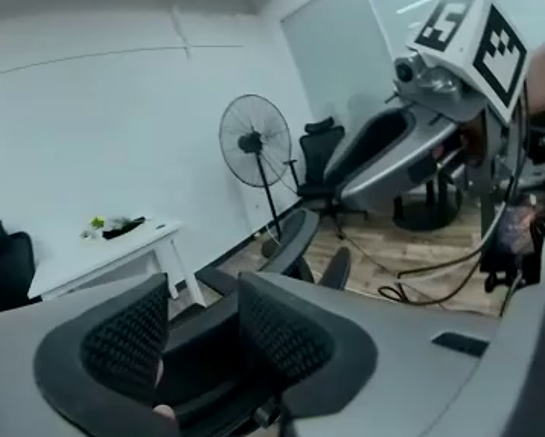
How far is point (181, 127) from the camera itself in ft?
6.84

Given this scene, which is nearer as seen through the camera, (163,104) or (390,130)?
(390,130)

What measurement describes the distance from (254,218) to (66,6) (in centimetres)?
323.4

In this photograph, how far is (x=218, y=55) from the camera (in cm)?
235.3

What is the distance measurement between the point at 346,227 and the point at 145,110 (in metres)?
2.50

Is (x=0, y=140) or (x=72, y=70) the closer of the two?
(x=0, y=140)

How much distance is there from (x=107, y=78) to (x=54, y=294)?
6.082 feet

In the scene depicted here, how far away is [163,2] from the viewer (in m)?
1.72

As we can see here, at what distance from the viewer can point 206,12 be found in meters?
2.17

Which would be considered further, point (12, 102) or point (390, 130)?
point (12, 102)

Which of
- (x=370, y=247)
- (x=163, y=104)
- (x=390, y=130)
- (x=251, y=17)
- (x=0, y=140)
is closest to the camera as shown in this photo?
(x=390, y=130)

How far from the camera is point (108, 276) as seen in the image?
170.7 cm

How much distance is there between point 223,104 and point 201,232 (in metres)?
1.52

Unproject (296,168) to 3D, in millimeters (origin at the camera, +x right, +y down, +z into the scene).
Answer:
(352, -707, 3317)

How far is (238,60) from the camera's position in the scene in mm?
2585

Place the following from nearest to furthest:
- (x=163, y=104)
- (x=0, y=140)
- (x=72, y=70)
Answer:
1. (x=0, y=140)
2. (x=72, y=70)
3. (x=163, y=104)

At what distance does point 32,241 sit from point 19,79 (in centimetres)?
137.7

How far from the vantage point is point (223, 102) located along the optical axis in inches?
96.32

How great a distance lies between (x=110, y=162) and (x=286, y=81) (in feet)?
9.32

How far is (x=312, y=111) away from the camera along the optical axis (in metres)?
3.28

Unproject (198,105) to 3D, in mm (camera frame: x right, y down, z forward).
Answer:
(-769, -1225, 2207)

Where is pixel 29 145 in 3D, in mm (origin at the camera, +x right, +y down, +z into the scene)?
(-1838, -472, 1072)

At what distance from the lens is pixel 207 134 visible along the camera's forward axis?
2.32 m
